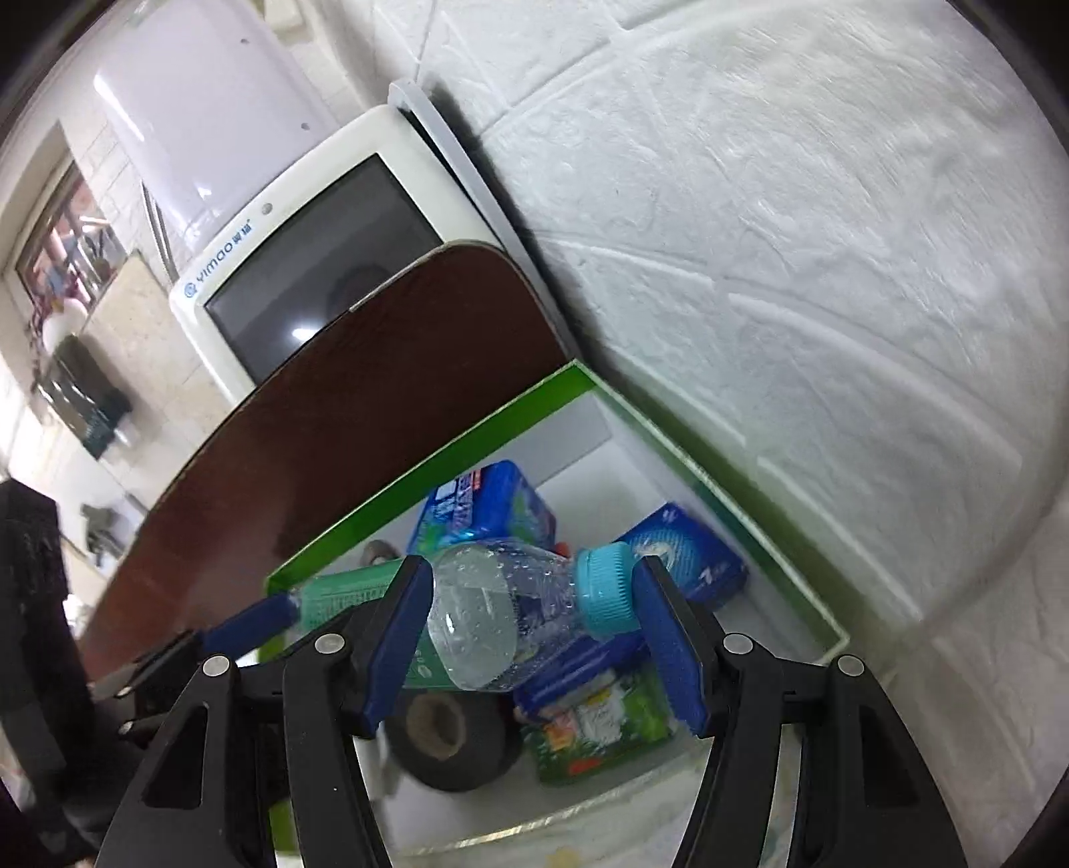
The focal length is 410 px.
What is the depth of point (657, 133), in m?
0.076
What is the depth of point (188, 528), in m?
0.218
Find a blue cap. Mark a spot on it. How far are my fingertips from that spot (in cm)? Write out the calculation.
Where the fingertips would meet: at (536, 569), depth ≈ 12.9 cm
Blue cap: at (605, 591), depth ≈ 11.0 cm
Forward = object depth - fingertip depth = 11.0 - 12.9 = -1.9 cm
Right of the fingertips ≈ 1.9 cm
Down from the fingertips ≈ 0.1 cm
Straight-line distance = sqrt(forward^2 + right^2 + down^2) = sqrt((-1.9)^2 + 1.9^2 + 0.1^2) = 2.7 cm
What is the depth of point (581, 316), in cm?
25.5
